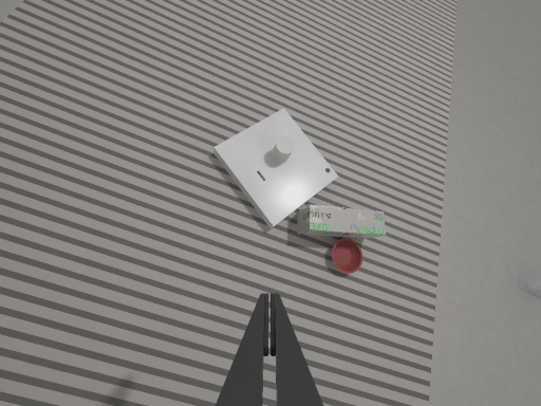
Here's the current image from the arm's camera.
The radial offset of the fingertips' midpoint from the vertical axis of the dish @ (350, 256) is 21.6 centimetres.
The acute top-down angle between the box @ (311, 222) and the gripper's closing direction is 2 deg.
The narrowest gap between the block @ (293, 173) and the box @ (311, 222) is 0.7 centimetres.
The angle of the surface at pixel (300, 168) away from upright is 90 deg.
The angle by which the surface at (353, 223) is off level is 0 deg.
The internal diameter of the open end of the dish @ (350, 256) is 6.0 centimetres.
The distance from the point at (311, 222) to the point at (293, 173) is 11.2 centimetres.
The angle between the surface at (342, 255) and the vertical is 90 deg.
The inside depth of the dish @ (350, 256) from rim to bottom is 1.8 centimetres.
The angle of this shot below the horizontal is 71 deg.
